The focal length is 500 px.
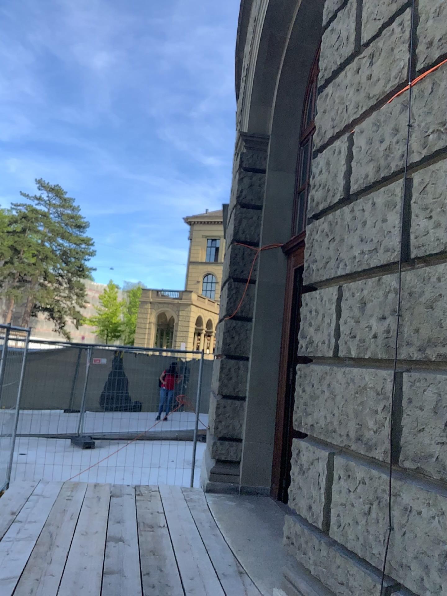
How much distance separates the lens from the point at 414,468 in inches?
89.5

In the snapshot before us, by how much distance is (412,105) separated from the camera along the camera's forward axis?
2.64m

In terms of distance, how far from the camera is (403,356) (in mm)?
2443

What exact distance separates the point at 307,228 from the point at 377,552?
2087mm

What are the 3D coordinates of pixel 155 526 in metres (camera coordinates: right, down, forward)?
(-0.61, 2.16, 4.59)

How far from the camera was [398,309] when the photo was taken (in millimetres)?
2523

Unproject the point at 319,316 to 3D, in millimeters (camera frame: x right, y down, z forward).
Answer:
(636, 166, 3297)

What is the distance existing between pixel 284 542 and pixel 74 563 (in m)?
1.58

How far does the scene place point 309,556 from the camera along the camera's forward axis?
9.82ft

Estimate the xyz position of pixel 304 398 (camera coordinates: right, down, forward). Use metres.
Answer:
(0.55, 0.72, 3.35)

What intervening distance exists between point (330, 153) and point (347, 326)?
1.27m

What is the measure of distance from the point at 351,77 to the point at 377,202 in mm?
1037

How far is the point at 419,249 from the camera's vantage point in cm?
244

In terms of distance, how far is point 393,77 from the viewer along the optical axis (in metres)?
2.87

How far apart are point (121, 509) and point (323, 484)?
2.78m

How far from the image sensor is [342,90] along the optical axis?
3408mm

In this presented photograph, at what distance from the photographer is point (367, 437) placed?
2.62 metres
